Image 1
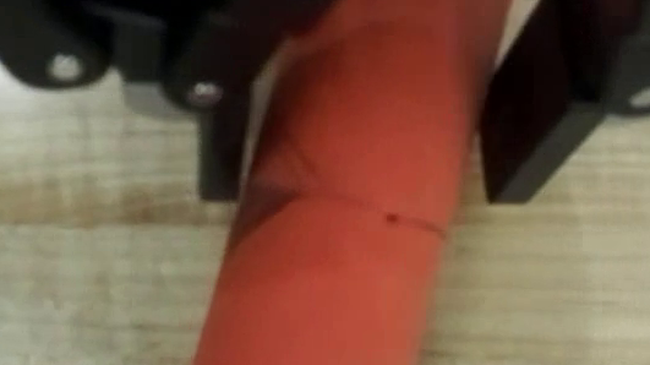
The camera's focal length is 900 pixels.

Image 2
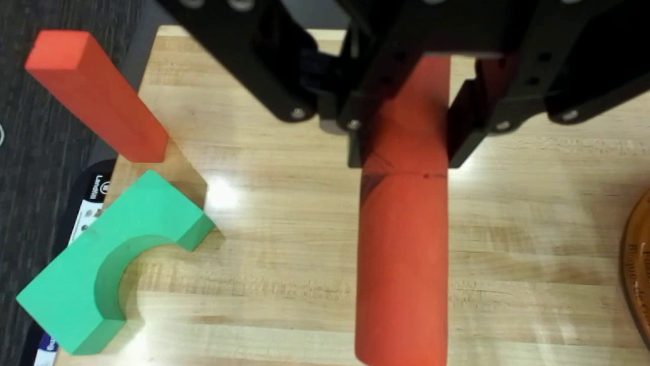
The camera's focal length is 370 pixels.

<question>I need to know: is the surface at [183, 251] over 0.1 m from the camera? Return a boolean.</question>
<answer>true</answer>
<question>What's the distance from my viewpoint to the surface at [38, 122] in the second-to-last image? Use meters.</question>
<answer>0.177 m</answer>
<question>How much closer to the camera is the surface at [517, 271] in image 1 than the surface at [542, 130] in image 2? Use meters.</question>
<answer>0.178 m</answer>
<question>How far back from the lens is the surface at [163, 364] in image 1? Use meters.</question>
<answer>0.173 m</answer>
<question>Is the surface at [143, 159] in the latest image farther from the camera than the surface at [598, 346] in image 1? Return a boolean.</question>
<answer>true</answer>
